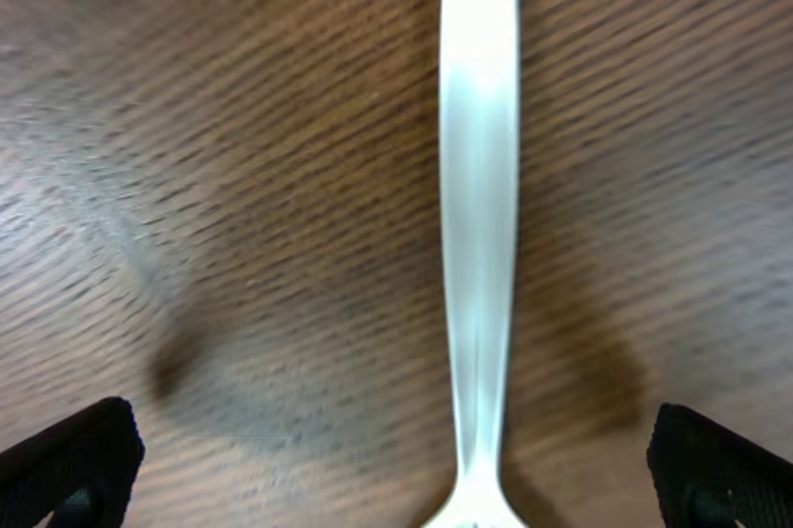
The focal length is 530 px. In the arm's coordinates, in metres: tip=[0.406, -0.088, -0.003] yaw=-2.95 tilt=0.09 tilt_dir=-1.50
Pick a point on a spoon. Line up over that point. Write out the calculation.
Spoon: at (493, 194)
Where the gripper would land: (392, 403)
Gap right in the image ≈ 0.015 m
Gap up in the image ≈ 0.042 m
Image right, in the arm's axes = (cos(yaw), sin(yaw)) = (cos(-2.95), sin(-2.95)) = (-0.982, -0.190)
Image up, in the arm's axes = (-sin(yaw), cos(yaw)) = (0.190, -0.982)
Move = gap right × image right + gap up × image up = 0.015 × (-0.982, -0.190) + 0.042 × (0.190, -0.982) = (-0.007, -0.044) m
Goal = tip + move = (0.406, -0.088) + (-0.007, -0.044) = (0.399, -0.132) m
Distance to move = √((-0.007)² + (-0.044)²) = 0.045 m
Lined up before moving (within 0.02 m)? 0.045 ≥ 0.02, so no
